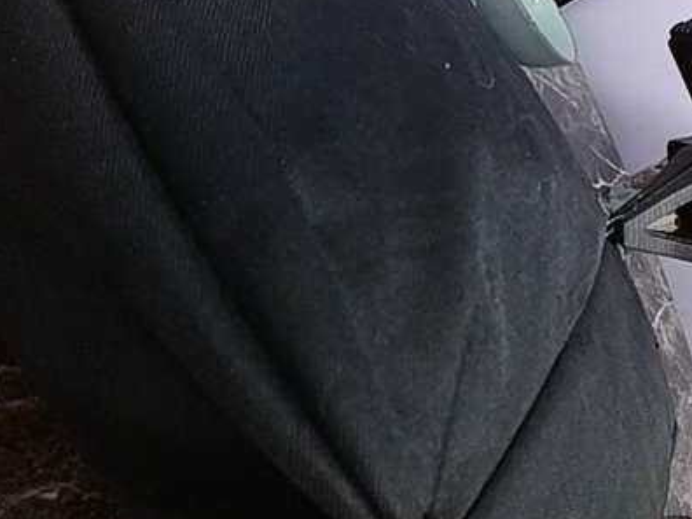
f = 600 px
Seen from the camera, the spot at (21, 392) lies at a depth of 16.1 cm.
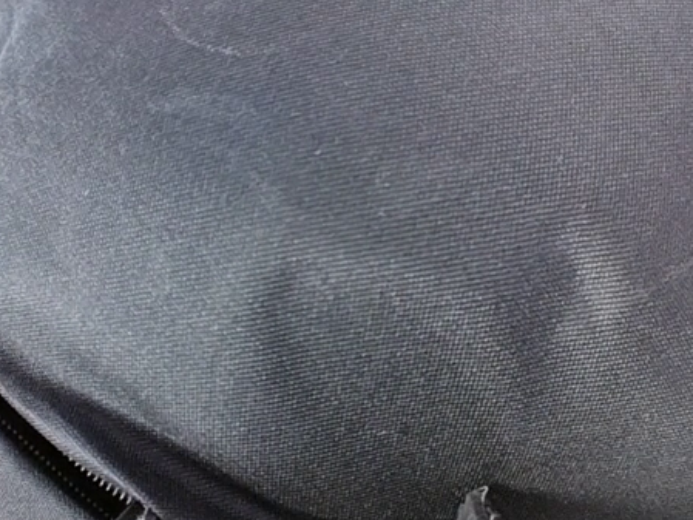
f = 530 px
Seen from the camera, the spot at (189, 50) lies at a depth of 10.7 cm.
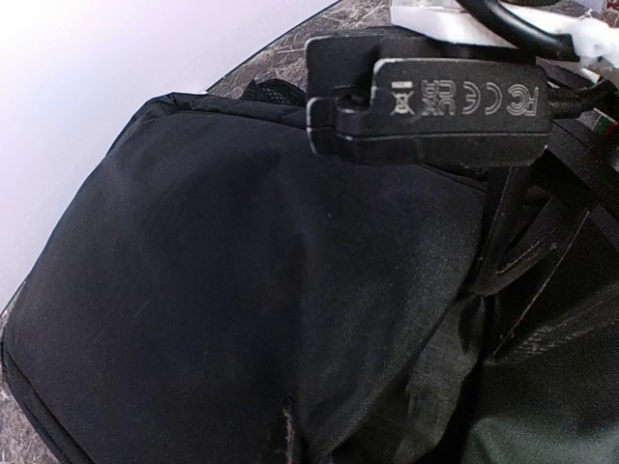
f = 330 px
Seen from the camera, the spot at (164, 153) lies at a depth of 20.3 cm.
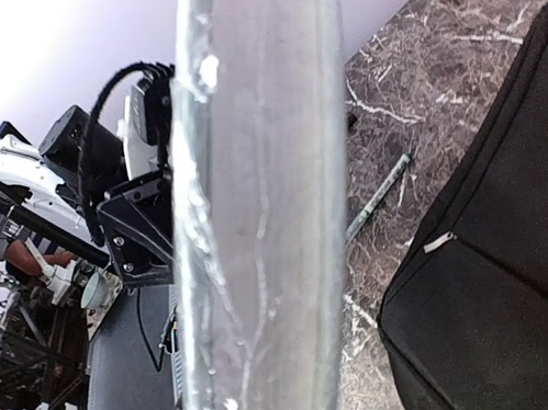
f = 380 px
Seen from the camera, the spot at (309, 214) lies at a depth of 6.5 cm.
